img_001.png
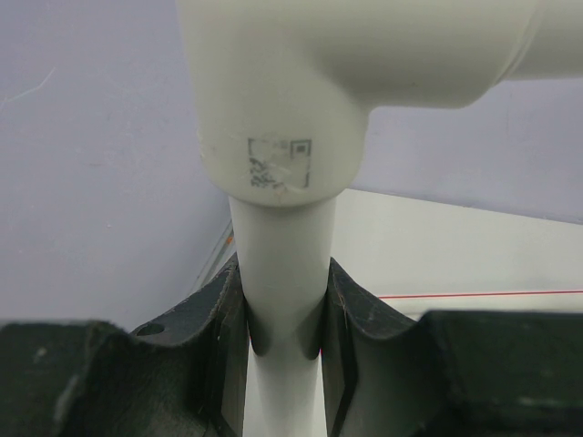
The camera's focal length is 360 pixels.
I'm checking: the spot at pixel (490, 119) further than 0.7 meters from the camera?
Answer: no
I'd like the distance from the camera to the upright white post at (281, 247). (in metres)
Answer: 0.092 meters
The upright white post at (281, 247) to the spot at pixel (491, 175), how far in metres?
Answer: 0.549 meters
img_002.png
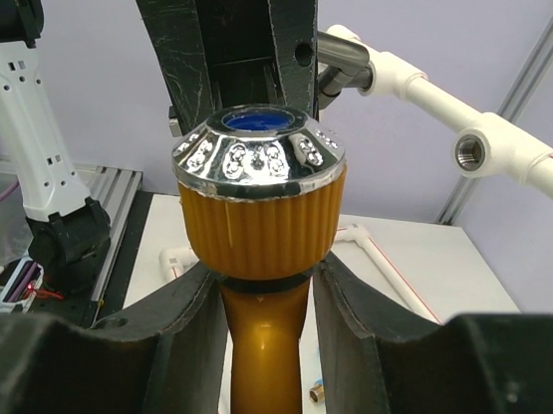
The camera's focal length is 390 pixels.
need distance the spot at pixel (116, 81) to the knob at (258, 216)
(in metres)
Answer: 0.714 meters
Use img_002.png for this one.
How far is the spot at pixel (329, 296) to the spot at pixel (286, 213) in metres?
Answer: 0.026 meters
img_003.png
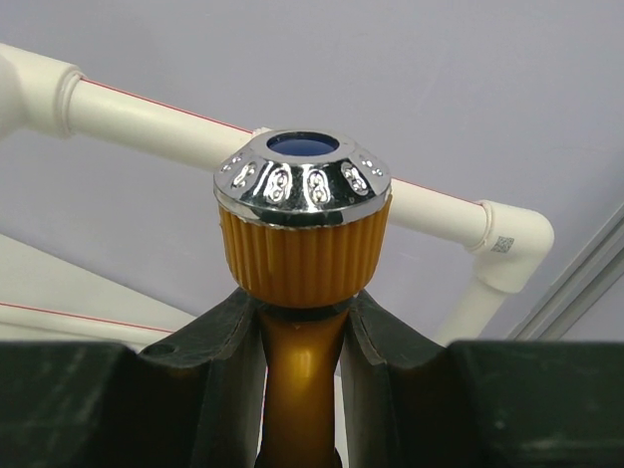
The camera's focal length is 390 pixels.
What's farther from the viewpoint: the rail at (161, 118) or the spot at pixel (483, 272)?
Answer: the spot at pixel (483, 272)
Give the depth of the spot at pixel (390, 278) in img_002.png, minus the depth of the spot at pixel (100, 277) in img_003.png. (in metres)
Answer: 0.120 meters
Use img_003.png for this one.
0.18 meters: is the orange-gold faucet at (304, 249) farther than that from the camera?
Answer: no
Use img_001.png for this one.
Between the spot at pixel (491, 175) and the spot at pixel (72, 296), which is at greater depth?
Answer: the spot at pixel (491, 175)
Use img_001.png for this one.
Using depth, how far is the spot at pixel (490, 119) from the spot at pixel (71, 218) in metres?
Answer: 0.512 meters
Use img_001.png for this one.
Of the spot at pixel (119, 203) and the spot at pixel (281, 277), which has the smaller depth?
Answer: the spot at pixel (281, 277)
